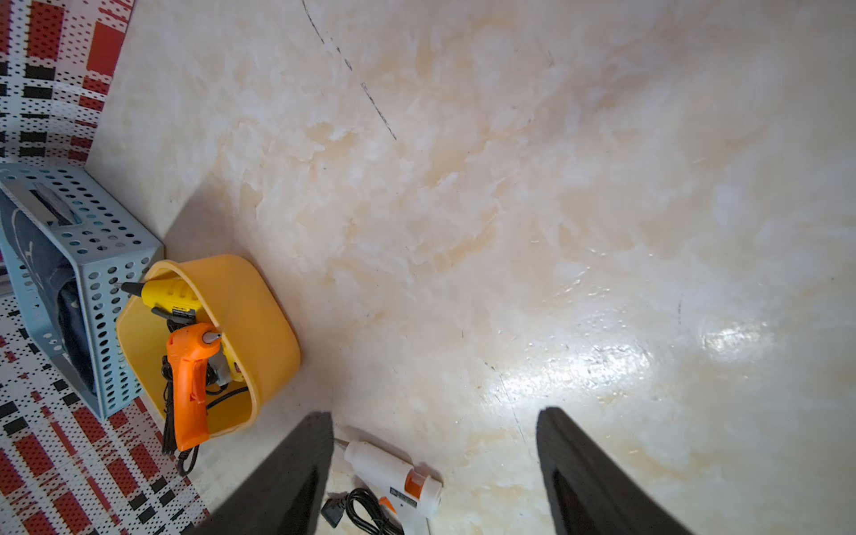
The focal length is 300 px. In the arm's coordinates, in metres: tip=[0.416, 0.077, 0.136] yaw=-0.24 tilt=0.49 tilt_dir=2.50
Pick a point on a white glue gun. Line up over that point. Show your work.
White glue gun: pixel (408, 493)
Going straight down, the gripper lands at: (513, 294)
Error right in the image ≈ -0.078 m
Error up in the image ≈ -0.198 m
Image right, in the arm's axes = (cos(yaw), sin(yaw)) = (cos(-0.24), sin(-0.24)) = (0.971, -0.238)
Image up, in the arm's axes = (-sin(yaw), cos(yaw)) = (0.238, 0.971)
Move = error right × image right + error up × image up = -0.078 × (0.971, -0.238) + (-0.198) × (0.238, 0.971) = (-0.123, -0.174) m
Target = tip + move = (0.416, 0.077) + (-0.123, -0.174) = (0.293, -0.097) m
Distance to move = √((-0.123)² + (-0.174)²) = 0.213 m
Lined up before the move (within 0.02 m)? 0.213 ≥ 0.02, so no
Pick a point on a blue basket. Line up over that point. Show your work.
Blue basket: pixel (108, 246)
Going straight down, the gripper lands at: (513, 294)
Error right in the image ≈ -0.441 m
Error up in the image ≈ -0.005 m (as if seen from straight overhead; perspective puts the point's pixel above the landing spot)
Image right, in the arm's axes = (cos(yaw), sin(yaw)) = (cos(-0.24), sin(-0.24)) = (0.971, -0.238)
Image up, in the arm's axes = (-sin(yaw), cos(yaw)) = (0.238, 0.971)
Move = error right × image right + error up × image up = -0.441 × (0.971, -0.238) + (-0.005) × (0.238, 0.971) = (-0.429, 0.100) m
Target = tip + move = (0.416, 0.077) + (-0.429, 0.100) = (-0.013, 0.177) m
Distance to move = √((-0.429)² + 0.100²) = 0.441 m
Lined up before the move (within 0.02 m)? 0.441 ≥ 0.02, so no
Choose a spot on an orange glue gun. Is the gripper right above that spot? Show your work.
Orange glue gun: pixel (194, 342)
Going straight down, the gripper lands at: (513, 294)
Error right in the image ≈ -0.254 m
Error up in the image ≈ -0.061 m
Image right, in the arm's axes = (cos(yaw), sin(yaw)) = (cos(-0.24), sin(-0.24)) = (0.971, -0.238)
Image up, in the arm's axes = (-sin(yaw), cos(yaw)) = (0.238, 0.971)
Move = error right × image right + error up × image up = -0.254 × (0.971, -0.238) + (-0.061) × (0.238, 0.971) = (-0.261, 0.001) m
Target = tip + move = (0.416, 0.077) + (-0.261, 0.001) = (0.155, 0.078) m
Distance to move = √((-0.261)² + 0.001²) = 0.261 m
Lined up (within 0.02 m)? 0.261 ≥ 0.02, so no
